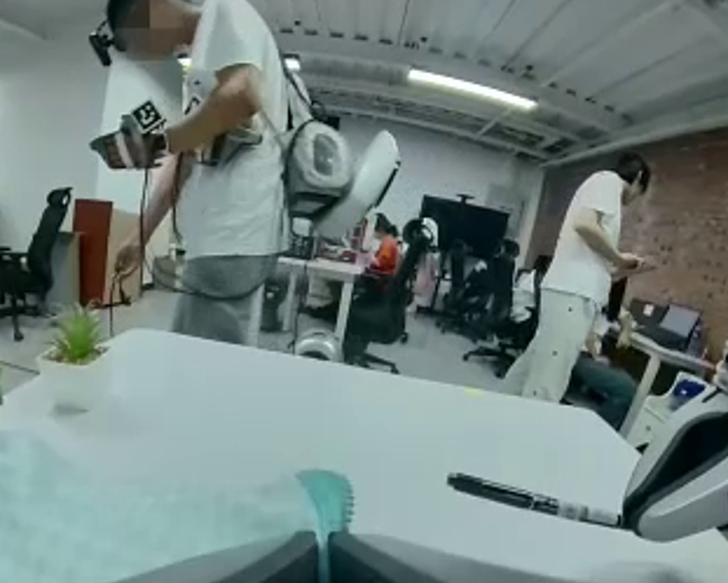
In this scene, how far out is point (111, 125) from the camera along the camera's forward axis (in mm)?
2680

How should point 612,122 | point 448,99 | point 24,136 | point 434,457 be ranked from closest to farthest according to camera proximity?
point 434,457
point 24,136
point 612,122
point 448,99

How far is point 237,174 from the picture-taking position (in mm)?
793

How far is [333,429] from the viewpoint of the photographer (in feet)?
1.001

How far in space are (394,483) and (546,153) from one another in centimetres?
552.8

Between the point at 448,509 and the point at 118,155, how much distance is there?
36.19 inches

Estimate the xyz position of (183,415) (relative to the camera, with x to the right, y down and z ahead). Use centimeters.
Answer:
(-15.8, 10.5, 27.0)

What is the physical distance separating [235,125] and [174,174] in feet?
0.773

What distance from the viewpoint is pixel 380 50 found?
3.221 m

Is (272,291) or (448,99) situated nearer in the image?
(272,291)

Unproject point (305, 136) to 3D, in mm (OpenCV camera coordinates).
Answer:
(-141, -400, 891)

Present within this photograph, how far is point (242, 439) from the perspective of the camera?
0.258 m

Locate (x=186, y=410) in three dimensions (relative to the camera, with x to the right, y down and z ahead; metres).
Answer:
(-0.159, 0.104, 0.278)

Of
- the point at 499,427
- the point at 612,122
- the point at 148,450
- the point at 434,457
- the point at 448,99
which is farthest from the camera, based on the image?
the point at 448,99

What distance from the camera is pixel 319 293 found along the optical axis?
12.980ft

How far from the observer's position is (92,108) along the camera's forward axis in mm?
2522

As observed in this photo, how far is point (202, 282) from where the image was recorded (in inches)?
30.59

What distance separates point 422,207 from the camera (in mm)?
4876

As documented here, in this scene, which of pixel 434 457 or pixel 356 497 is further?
pixel 434 457

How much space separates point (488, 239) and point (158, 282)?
428.7 cm

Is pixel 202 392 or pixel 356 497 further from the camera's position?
pixel 202 392

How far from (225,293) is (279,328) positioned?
7.587ft

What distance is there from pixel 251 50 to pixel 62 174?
3162mm
